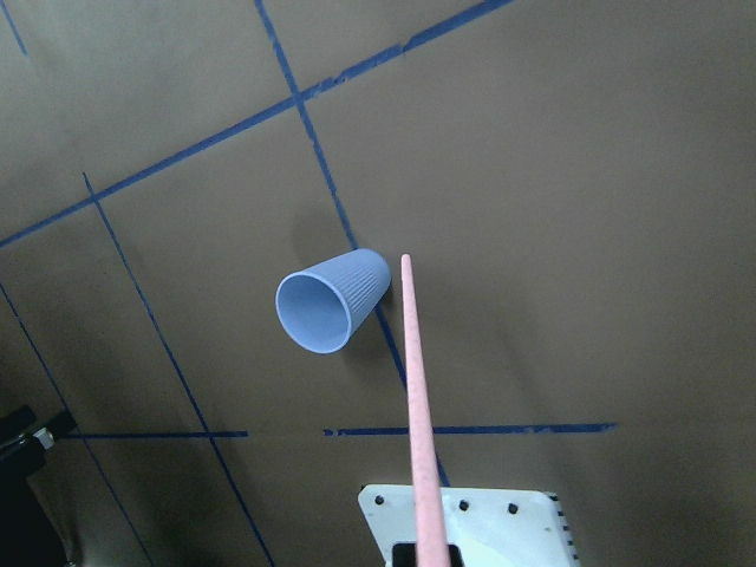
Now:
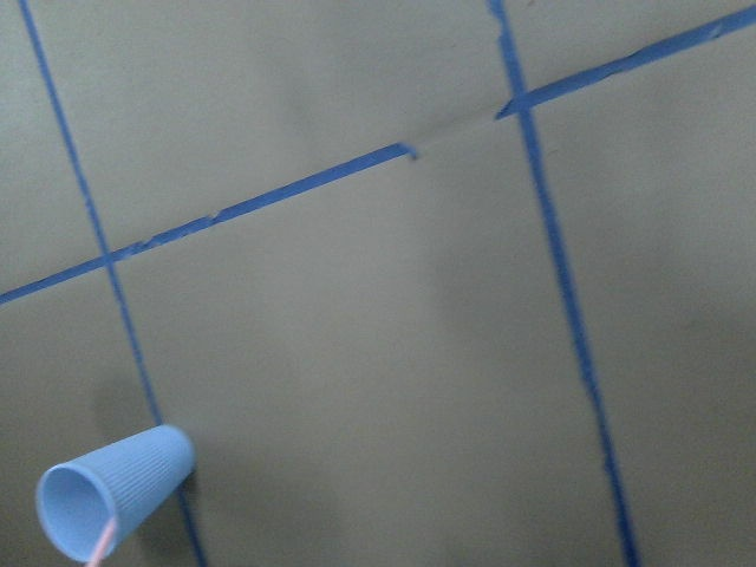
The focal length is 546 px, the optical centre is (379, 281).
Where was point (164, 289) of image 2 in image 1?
[356, 122]
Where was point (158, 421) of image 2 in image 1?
[355, 246]
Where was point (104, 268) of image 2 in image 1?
[295, 108]
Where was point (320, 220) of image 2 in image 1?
[518, 32]
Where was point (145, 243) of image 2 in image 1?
[335, 79]
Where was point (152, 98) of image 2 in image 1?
out of view
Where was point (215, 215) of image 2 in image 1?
[406, 42]
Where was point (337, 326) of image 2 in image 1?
[533, 140]
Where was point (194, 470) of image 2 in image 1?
[390, 287]
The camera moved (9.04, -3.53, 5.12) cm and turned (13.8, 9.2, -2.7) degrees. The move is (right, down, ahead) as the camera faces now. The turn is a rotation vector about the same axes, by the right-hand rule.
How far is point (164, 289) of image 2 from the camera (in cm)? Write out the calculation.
Match in image 1: (356, 122)
Lens distortion: small
Without the rotation = (356, 122) rotated by (-13.8, -9.2, 2.7) degrees = (273, 253)
Parallax in x = 273 − 164 = 109 px
Pixels from centre = 273 − 379 = -106 px
Depth = (focal length × move right − pixels from centre × move ahead) ÷ parallax = (546 × 9.04 − (-106) × 5.12) ÷ 109 = (4935.84 − (-542.72)) ÷ 109 = 5478.56 ÷ 109 = 50.3 cm
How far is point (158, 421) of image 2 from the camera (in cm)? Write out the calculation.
Match in image 1: (355, 246)
Lens distortion: small
Without the rotation = (355, 246) rotated by (-13.8, -9.2, 2.7) degrees = (263, 376)
Parallax in x = 263 − 158 = 105 px
Pixels from centre = 263 − 379 = -116 px
Depth = (focal length × move right − pixels from centre × move ahead) ÷ parallax = (546 × 9.04 − (-116) × 5.12) ÷ 105 = (4935.84 − (-593.92)) ÷ 105 = 5529.76 ÷ 105 = 52.7 cm
